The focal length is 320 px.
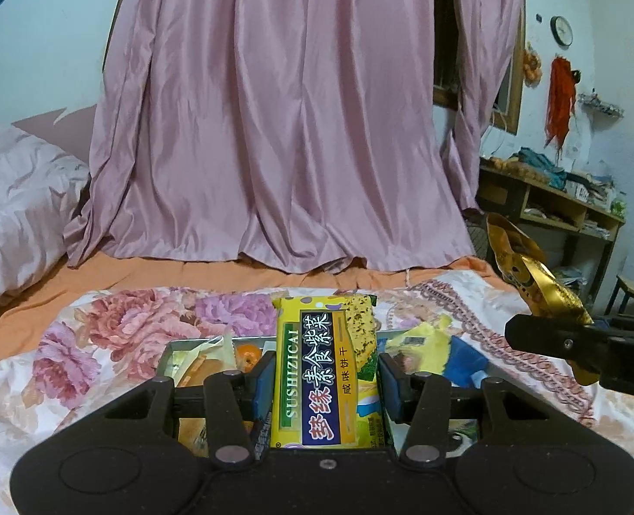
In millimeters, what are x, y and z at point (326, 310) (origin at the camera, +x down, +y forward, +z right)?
(27, 165, 5)

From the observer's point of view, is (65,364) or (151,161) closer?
(65,364)

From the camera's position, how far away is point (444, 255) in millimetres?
847

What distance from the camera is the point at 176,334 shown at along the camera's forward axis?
378mm

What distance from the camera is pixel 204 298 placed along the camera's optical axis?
1.519 ft

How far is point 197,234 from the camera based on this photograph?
2.506 ft

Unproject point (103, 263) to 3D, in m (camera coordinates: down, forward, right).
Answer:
(0.004, 0.639, -0.497)

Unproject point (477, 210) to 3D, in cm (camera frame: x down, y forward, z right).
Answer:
(-17.1, 101.9, 55.1)

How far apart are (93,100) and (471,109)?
1.407 meters

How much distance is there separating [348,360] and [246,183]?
739 mm

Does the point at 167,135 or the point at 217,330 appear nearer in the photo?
the point at 217,330

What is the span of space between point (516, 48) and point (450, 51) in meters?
0.456

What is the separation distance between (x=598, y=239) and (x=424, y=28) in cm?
164.4

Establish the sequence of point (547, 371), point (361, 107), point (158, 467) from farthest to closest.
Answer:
point (361, 107) → point (547, 371) → point (158, 467)

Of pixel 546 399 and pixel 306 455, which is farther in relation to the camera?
pixel 546 399

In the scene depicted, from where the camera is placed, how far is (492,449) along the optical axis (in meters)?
0.051

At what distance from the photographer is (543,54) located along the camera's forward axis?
3.901 ft

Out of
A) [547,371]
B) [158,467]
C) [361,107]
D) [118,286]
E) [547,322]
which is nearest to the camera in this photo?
[158,467]

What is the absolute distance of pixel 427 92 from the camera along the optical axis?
1.003 meters

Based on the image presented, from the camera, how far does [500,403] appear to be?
69 millimetres

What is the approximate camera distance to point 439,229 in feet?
2.979

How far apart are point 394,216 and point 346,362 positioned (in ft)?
2.649

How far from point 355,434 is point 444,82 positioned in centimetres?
147.9
